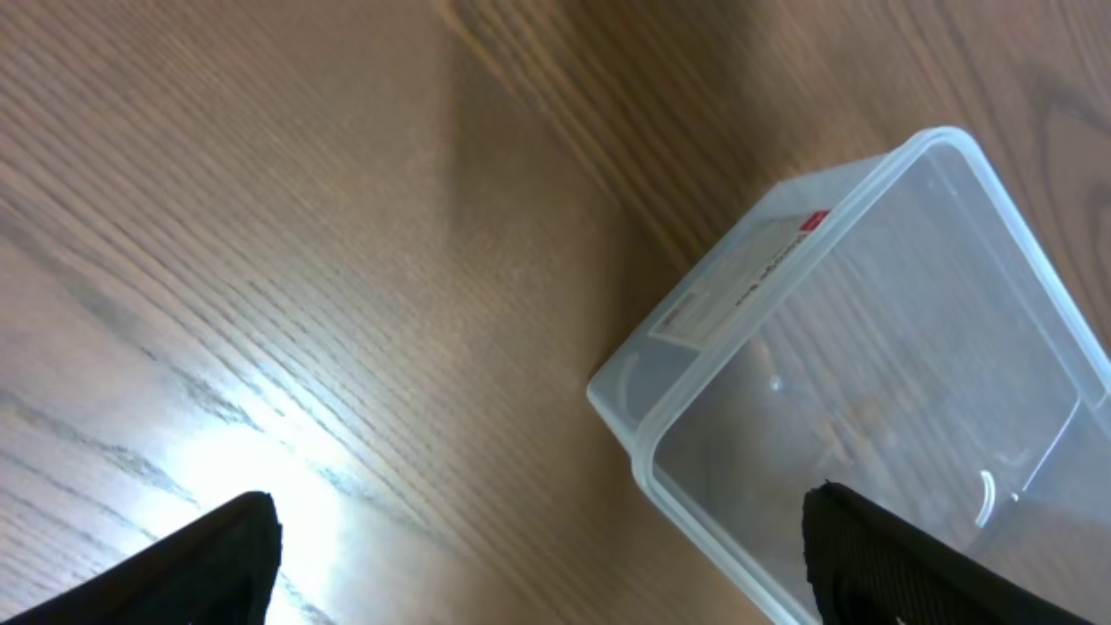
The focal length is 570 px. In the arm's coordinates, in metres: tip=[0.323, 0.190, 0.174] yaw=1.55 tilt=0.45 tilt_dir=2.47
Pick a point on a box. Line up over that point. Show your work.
Box: at (865, 355)
Going straight down, the gripper lands at: (448, 345)
Offset right in the image ≈ 0.247 m
Offset up in the image ≈ -0.013 m
Image right, in the arm's axes = (cos(yaw), sin(yaw)) = (cos(1.55), sin(1.55)) = (0.021, 1.000)
Image up, in the arm's axes = (-sin(yaw), cos(yaw)) = (-1.000, 0.021)
Move = offset right × image right + offset up × image up = 0.247 × (0.021, 1.000) + (-0.013) × (-1.000, 0.021) = (0.018, 0.247) m
New position = tip + move = (0.323, 0.190) + (0.018, 0.247) = (0.341, 0.437) m
Length of the move = √(0.018² + 0.247²) = 0.248 m
Lined up already (within 0.02 m)? 0.248 ≥ 0.02, so no
